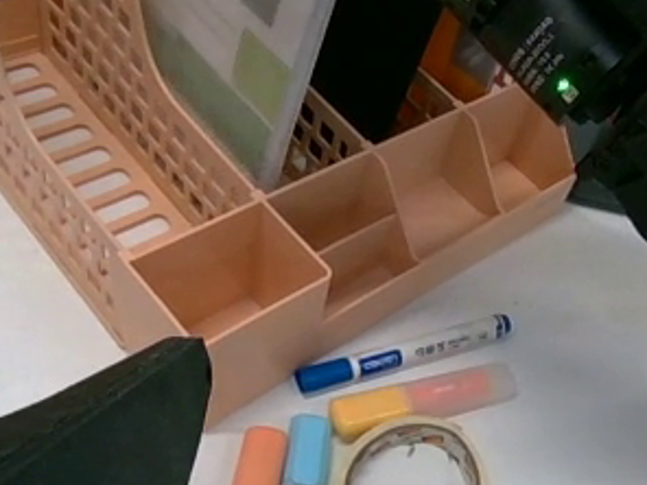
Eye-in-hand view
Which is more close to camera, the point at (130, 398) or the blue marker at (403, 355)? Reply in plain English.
Pretty sure it's the point at (130, 398).

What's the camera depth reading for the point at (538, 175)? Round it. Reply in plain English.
That's 64 cm.

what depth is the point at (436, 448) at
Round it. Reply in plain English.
The camera is 49 cm from the point at (436, 448).

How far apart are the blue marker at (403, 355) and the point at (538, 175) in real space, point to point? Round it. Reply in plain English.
20 cm or so.

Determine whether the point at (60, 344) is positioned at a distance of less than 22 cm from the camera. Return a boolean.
False

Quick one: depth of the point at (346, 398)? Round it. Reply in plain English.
49 cm, roughly.

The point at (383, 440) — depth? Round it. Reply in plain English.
Depth: 48 cm.

